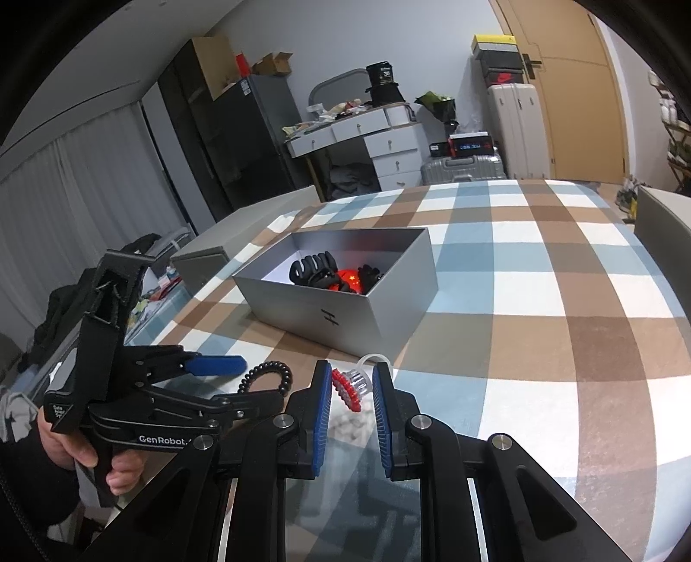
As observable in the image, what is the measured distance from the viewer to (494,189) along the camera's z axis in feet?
1.362

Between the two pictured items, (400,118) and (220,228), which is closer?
(220,228)

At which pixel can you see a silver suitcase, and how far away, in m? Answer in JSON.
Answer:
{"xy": [461, 169], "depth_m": 1.214}

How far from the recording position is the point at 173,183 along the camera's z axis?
8.083ft

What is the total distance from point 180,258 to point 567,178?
247.0 centimetres

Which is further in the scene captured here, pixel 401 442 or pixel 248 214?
pixel 248 214

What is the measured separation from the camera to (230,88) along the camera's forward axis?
4.837ft

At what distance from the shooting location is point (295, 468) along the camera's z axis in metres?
0.063

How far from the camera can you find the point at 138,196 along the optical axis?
2240 millimetres

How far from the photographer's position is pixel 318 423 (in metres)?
0.078

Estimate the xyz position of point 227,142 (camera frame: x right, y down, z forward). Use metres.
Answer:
(-1.114, -1.403, 1.873)

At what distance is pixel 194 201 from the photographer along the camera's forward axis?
2560mm

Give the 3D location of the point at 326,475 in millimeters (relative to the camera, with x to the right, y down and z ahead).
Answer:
(-16, 104, 134)

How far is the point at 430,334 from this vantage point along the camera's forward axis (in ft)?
0.659

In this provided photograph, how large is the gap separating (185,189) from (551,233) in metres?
3.351

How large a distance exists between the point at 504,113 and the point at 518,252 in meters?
1.428

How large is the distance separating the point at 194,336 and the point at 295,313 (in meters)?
0.206

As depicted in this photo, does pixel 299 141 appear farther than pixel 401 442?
Yes
